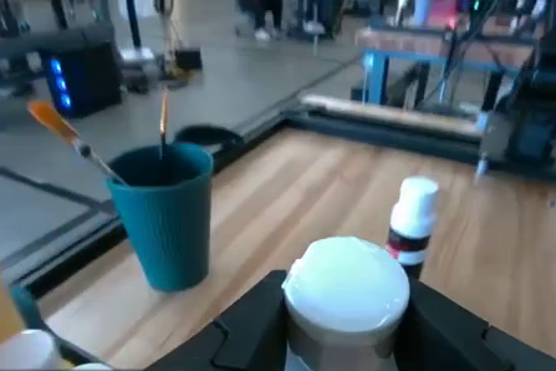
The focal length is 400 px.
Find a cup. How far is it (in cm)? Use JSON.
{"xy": [163, 203], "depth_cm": 28.2}
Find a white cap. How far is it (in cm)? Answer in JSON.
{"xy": [27, 352], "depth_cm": 16.6}
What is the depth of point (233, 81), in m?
4.016
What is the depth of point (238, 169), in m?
0.540
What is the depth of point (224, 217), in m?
0.443
